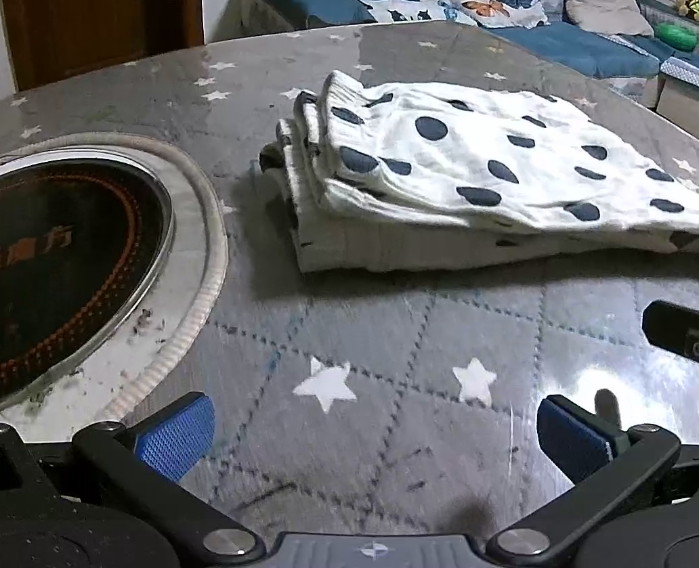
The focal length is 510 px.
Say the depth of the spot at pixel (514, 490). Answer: It's 6.3 in away.
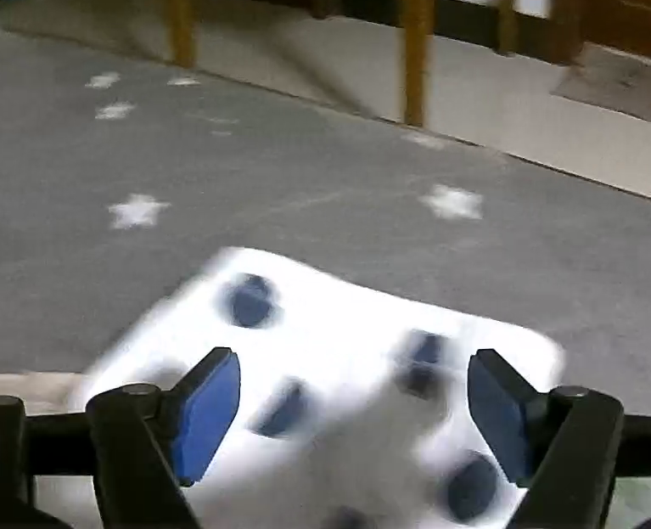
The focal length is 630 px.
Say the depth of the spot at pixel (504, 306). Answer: It's 8.6 in away.
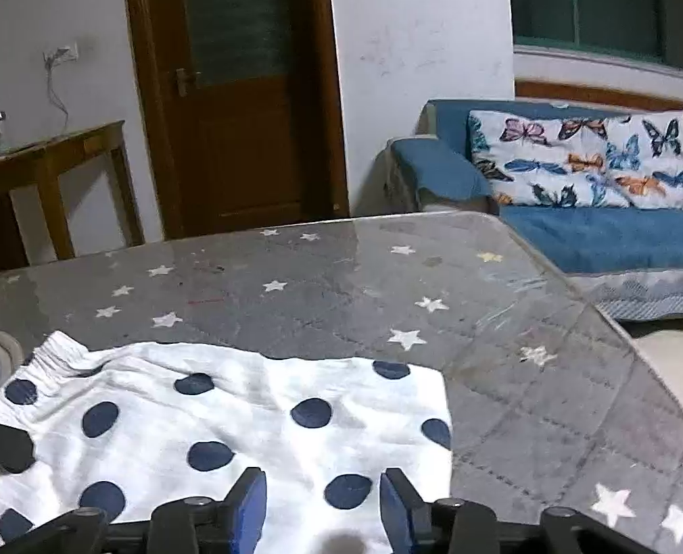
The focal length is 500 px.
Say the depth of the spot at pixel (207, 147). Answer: It's 91.4 in away.
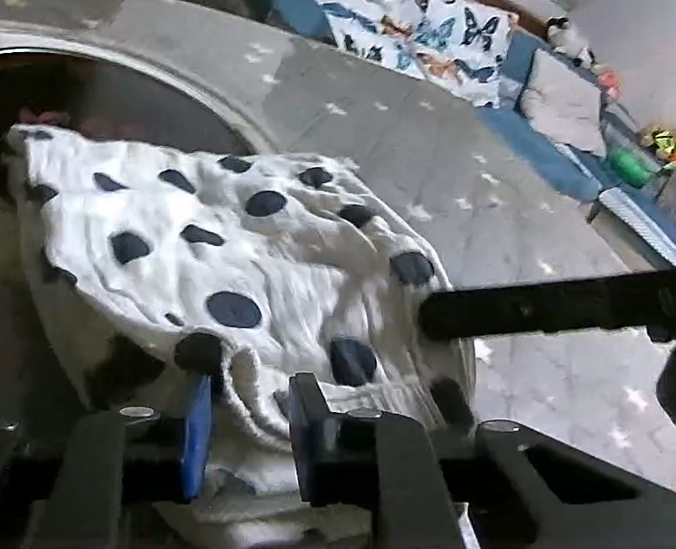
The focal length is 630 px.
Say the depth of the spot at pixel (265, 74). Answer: It's 23.2 in away.
